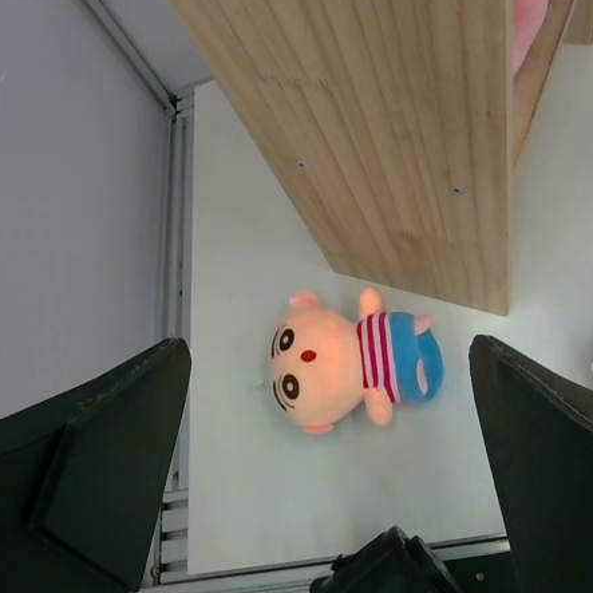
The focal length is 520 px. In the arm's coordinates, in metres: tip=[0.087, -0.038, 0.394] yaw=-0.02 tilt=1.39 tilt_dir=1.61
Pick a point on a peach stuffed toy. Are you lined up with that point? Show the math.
Peach stuffed toy: at (333, 363)
Spot straight below the gripper: (458, 505)
Offset right in the picture ≈ -0.088 m
Offset up in the picture ≈ 0.113 m
Picture right, in the arm's axes = (cos(yaw), sin(yaw)) = (cos(-0.02), sin(-0.02)) = (1.000, -0.020)
Picture up, in the arm's axes = (-sin(yaw), cos(yaw)) = (0.020, 1.000)
Move = offset right × picture right + offset up × picture up = -0.088 × (1.000, -0.020) + 0.113 × (0.020, 1.000) = (-0.086, 0.115) m
Goal = tip + move = (0.087, -0.038) + (-0.086, 0.115) = (0.001, 0.077) m
Length of the move = √((-0.086)² + 0.115²) = 0.144 m
Lined up (within 0.02 m)? 0.144 ≥ 0.02, so no
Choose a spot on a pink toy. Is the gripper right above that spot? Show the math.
Pink toy: at (524, 2)
Spot straight below the gripper: (458, 505)
Offset right in the picture ≈ 0.099 m
Offset up in the picture ≈ 0.256 m
Picture right, in the arm's axes = (cos(yaw), sin(yaw)) = (cos(-0.02), sin(-0.02)) = (1.000, -0.020)
Picture up, in the arm's axes = (-sin(yaw), cos(yaw)) = (0.020, 1.000)
Move = offset right × picture right + offset up × picture up = 0.099 × (1.000, -0.020) + 0.256 × (0.020, 1.000) = (0.104, 0.254) m
Goal = tip + move = (0.087, -0.038) + (0.104, 0.254) = (0.191, 0.216) m
Length of the move = √(0.104² + 0.254²) = 0.274 m
Lined up (within 0.02 m)? 0.274 ≥ 0.02, so no
